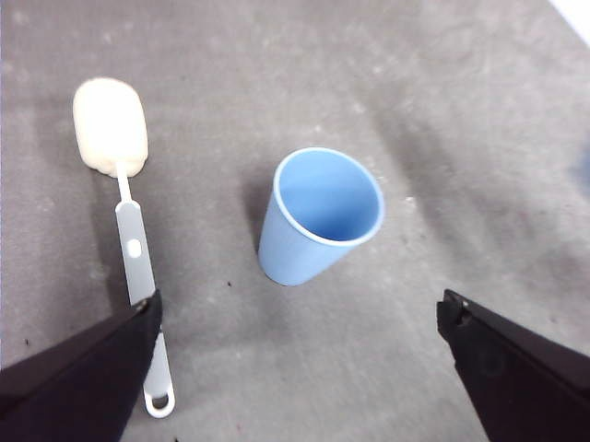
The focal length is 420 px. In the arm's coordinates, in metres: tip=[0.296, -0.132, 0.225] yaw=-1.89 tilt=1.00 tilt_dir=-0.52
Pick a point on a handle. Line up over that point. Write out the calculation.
Handle: pixel (159, 390)
Going straight down, the gripper lands at: (212, 423)
Offset right in the image: about -0.041 m
Offset up in the image: about 0.018 m
Image right, in the arm's axes = (cos(yaw), sin(yaw)) = (cos(-1.89), sin(-1.89)) = (-0.314, -0.949)
Image up, in the arm's axes = (-sin(yaw), cos(yaw)) = (0.949, -0.314)
Move = offset right * image right + offset up * image up = -0.041 * (-0.314, -0.949) + 0.018 * (0.949, -0.314) = (0.030, 0.033) m
Target = tip + move = (0.296, -0.132) + (0.030, 0.033) = (0.326, -0.099) m
Length of the move = sqrt(0.030^2 + 0.033^2) = 0.045 m
Lined up before the move (within 0.02 m)? 0.045 >= 0.02, so no
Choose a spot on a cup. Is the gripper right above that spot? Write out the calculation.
Cup: pixel (326, 206)
Going straight down, the gripper lands at: (212, 423)
Offset right in the image: about 0.070 m
Offset up in the image: about 0.164 m
Image right, in the arm's axes = (cos(yaw), sin(yaw)) = (cos(-1.89), sin(-1.89)) = (-0.314, -0.949)
Image up, in the arm's axes = (-sin(yaw), cos(yaw)) = (0.949, -0.314)
Move = offset right * image right + offset up * image up = 0.070 * (-0.314, -0.949) + 0.164 * (0.949, -0.314) = (0.134, -0.118) m
Target = tip + move = (0.296, -0.132) + (0.134, -0.118) = (0.430, -0.250) m
Length of the move = sqrt(0.134^2 + (-0.118)^2) = 0.179 m
Lined up (within 0.02 m)? 0.179 >= 0.02, so no
